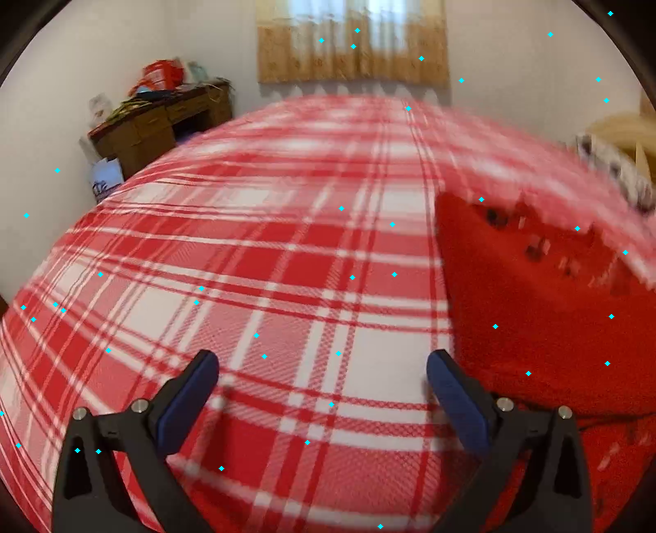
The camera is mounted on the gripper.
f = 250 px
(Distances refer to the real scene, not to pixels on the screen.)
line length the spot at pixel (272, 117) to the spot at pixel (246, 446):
75 cm
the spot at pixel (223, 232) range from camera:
22 cm
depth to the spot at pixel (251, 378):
12 cm
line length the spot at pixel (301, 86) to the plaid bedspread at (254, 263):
214 cm
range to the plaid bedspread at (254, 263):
19 cm
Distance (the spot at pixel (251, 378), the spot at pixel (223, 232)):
14 cm
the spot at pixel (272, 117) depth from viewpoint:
60 cm
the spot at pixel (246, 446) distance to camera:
10 cm
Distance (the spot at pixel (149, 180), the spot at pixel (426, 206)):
42 cm
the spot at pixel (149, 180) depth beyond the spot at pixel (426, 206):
10 cm
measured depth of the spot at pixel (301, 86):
162 cm
